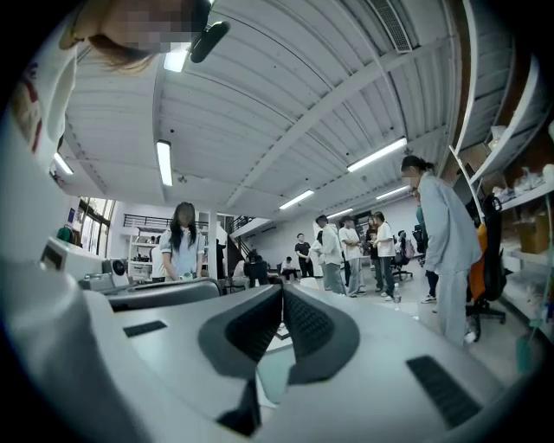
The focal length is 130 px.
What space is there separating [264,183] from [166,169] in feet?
7.369

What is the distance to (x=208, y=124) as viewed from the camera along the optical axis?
1.557 metres

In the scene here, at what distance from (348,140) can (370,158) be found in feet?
1.819

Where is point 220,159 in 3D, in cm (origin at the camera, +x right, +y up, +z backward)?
(-117.4, 119.1, -232.9)

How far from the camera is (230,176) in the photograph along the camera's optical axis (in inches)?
114.03

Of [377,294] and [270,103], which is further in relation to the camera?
[377,294]

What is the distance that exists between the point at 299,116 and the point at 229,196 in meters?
2.969

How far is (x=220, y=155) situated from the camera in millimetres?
2229

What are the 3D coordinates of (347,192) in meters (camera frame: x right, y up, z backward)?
(2.454, 0.983, -4.365)

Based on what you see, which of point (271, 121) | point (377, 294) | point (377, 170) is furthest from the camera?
point (377, 170)

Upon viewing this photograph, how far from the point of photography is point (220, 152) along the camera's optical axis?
216.7cm

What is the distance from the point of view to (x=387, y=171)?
10.349ft

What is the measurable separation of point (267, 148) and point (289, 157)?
522 mm

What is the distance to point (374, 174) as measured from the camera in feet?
10.804

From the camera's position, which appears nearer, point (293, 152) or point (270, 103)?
point (270, 103)

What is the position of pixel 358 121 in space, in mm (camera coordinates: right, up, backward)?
(1332, 1654, -1693)

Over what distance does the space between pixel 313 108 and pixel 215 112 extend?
1.385 meters

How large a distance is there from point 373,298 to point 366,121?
3301 millimetres

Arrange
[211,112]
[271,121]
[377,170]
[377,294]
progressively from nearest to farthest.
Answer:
[211,112] → [271,121] → [377,294] → [377,170]

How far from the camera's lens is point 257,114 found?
61.84 inches

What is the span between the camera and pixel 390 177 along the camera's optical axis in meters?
3.472

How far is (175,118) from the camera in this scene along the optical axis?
4.236 feet

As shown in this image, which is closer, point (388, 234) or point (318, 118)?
point (318, 118)
